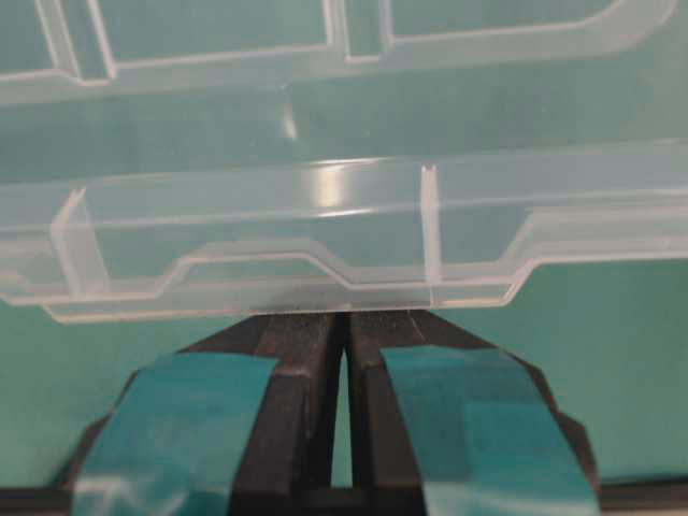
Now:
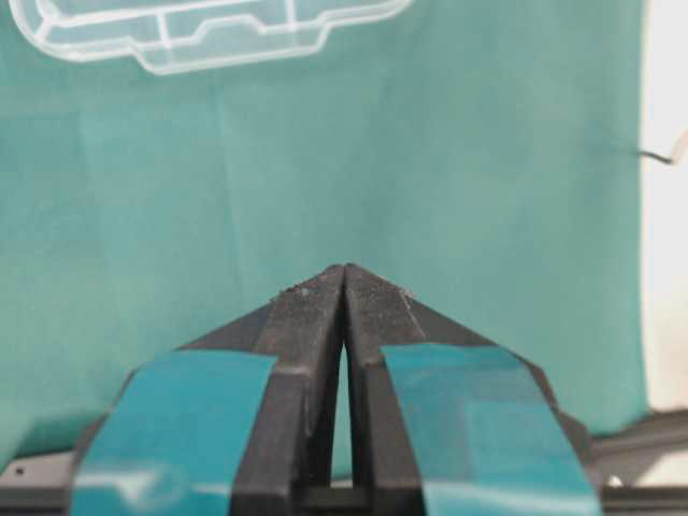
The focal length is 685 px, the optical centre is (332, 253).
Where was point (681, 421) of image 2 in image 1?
out of view
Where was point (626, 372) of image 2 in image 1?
out of view
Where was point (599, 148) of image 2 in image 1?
out of view
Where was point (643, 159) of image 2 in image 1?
out of view
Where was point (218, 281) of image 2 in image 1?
hidden
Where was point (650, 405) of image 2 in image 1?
out of view
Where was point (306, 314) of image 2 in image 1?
on the gripper
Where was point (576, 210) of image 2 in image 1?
out of view
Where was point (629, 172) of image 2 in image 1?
out of view
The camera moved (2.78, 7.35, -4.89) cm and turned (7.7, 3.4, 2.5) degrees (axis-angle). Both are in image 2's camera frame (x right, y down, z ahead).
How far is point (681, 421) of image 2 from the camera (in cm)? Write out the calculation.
In image 1: out of view, so can't triangulate
Estimated depth ~ 44.3 cm
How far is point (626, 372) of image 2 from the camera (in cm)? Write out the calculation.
In image 1: out of view, so can't triangulate
Estimated depth ~ 42.7 cm
